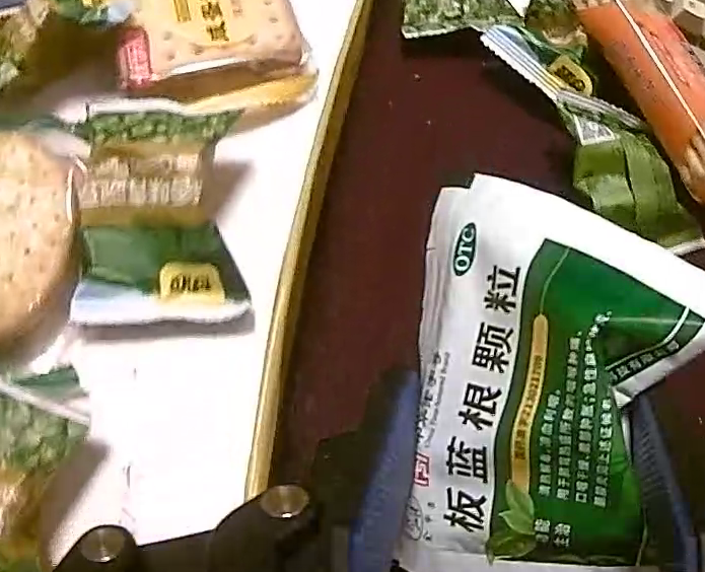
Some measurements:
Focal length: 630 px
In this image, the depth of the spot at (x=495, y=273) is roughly 4.8 in.
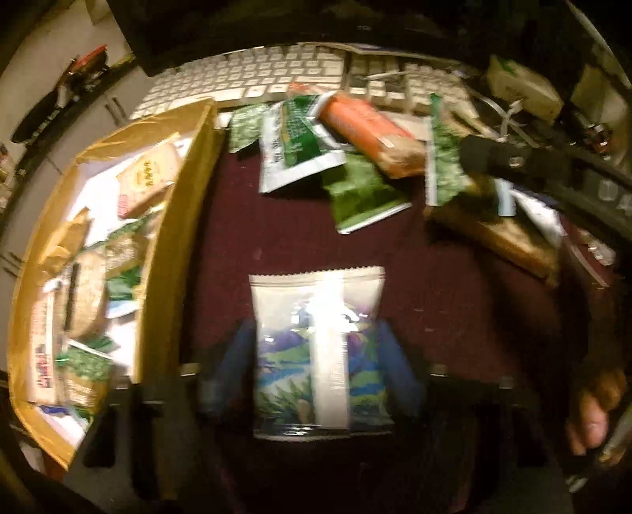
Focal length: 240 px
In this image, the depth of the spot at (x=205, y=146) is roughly 6.2 in.
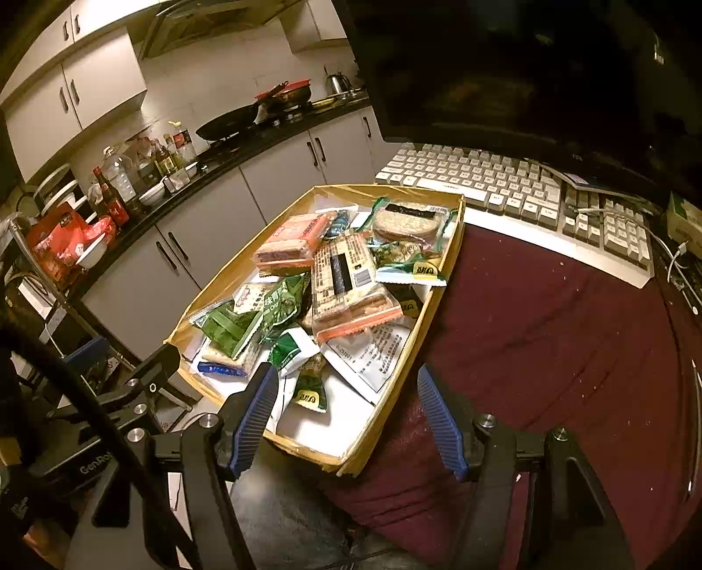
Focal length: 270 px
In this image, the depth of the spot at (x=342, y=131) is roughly 45.6 in.
